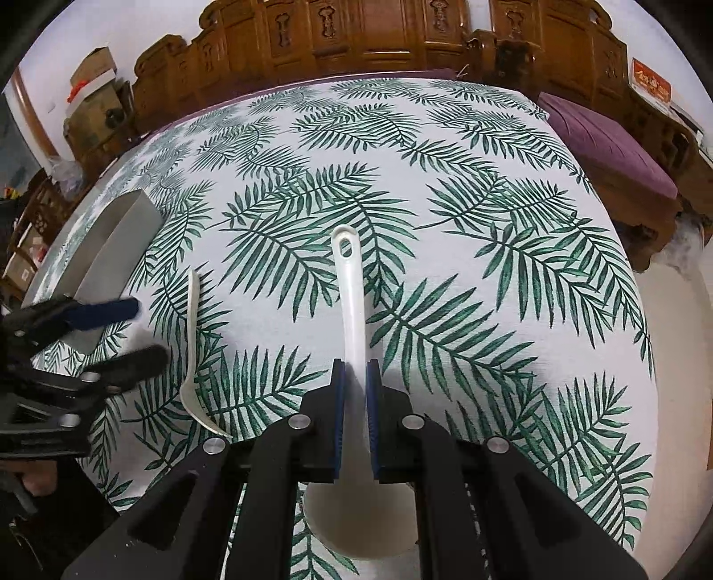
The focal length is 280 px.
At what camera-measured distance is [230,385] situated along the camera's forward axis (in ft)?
0.533

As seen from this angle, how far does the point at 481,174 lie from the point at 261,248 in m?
0.224

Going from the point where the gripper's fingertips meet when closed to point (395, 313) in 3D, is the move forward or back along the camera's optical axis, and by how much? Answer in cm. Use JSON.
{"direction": "forward", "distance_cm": 4.3}

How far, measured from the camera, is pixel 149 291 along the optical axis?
22.3cm

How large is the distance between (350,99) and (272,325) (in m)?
0.438

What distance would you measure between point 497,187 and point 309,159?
8.25 inches

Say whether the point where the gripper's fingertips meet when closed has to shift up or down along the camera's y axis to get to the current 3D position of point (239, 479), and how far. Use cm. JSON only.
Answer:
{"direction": "down", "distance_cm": 1.7}

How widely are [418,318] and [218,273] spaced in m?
0.168

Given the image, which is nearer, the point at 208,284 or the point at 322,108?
the point at 208,284

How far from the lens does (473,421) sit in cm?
13.1

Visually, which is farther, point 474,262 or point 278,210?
point 278,210

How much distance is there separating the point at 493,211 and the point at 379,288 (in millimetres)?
127

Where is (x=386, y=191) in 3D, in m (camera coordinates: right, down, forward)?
(0.029, -0.100, 0.235)

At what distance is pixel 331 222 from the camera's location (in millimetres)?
224

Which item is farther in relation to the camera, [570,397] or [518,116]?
[518,116]

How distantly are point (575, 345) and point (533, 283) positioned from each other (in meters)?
0.055

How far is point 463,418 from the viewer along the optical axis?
0.133 m

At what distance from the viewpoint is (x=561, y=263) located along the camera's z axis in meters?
0.171

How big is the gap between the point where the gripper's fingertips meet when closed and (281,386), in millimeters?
56

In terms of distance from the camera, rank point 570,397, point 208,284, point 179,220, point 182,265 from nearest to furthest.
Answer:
point 570,397
point 208,284
point 182,265
point 179,220

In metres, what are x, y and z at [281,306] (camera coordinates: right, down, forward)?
(-0.051, 0.004, 0.188)

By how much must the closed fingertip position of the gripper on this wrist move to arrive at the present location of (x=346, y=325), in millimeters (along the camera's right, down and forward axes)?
(-5, -24, 12)

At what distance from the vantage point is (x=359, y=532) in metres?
0.091

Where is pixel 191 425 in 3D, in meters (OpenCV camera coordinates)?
(-0.112, 0.085, 0.150)

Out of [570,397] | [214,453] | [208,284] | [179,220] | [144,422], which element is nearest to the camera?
[214,453]

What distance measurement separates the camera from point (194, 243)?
9.61 inches

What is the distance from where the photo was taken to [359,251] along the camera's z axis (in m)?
0.148
